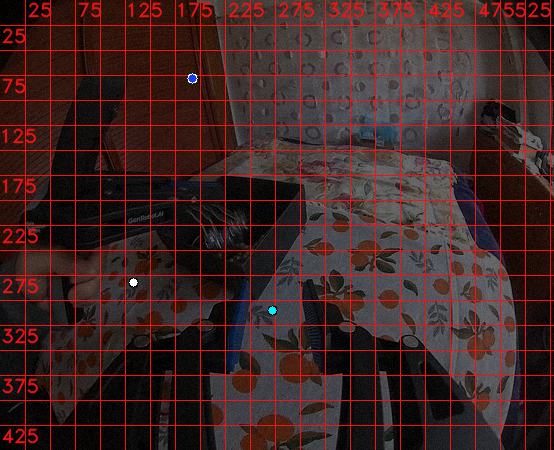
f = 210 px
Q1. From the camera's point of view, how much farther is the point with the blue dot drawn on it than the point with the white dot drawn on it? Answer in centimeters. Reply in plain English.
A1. That's about 70.8 centimeters.

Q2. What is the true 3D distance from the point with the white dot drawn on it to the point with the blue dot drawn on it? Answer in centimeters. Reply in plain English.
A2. The distance is about 125.0 centimeters.

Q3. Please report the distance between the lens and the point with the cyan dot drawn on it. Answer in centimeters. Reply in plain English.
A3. Around 19.2 centimeters.

